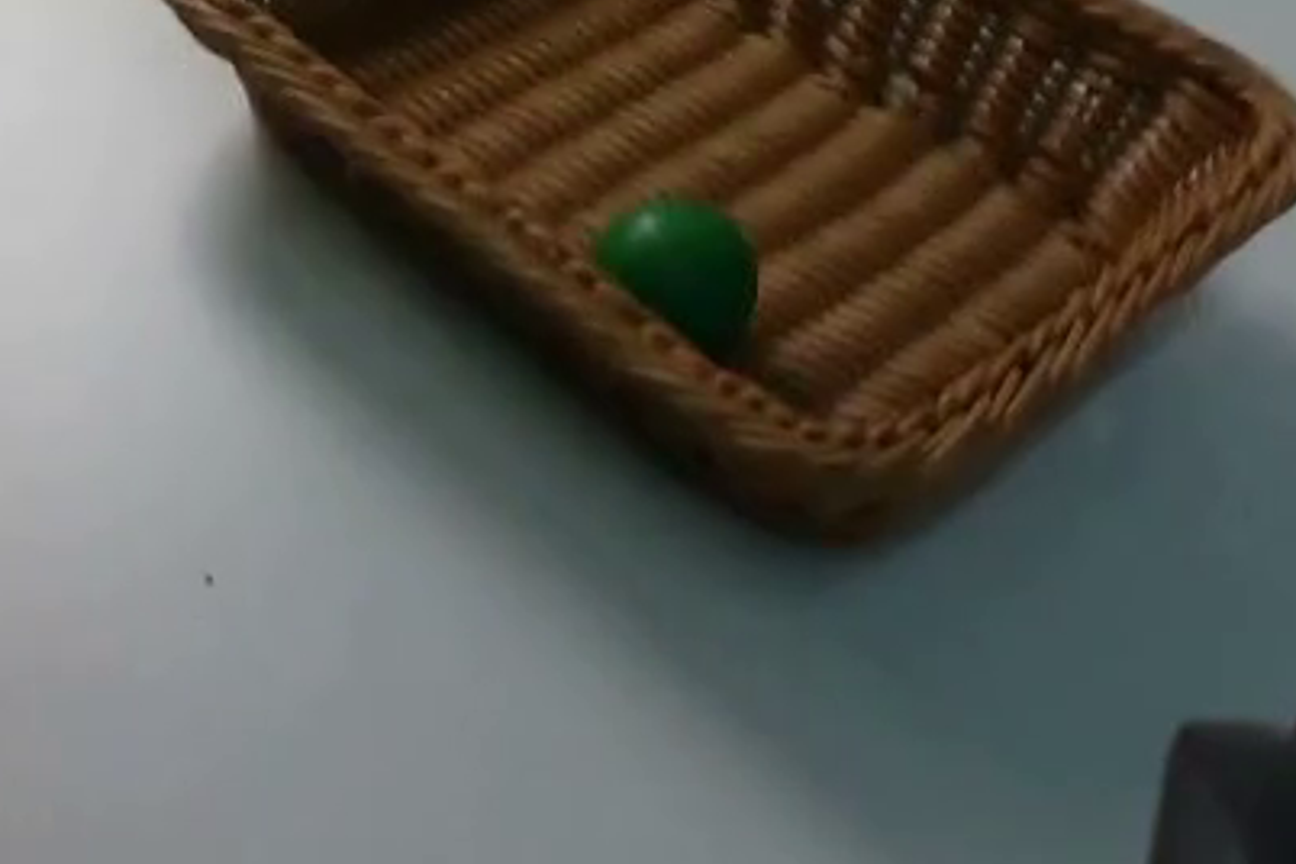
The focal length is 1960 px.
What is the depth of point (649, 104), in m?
0.592
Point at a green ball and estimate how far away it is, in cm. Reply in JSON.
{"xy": [675, 253], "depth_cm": 49.4}
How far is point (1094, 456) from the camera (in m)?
0.511
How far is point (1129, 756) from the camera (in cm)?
44.8
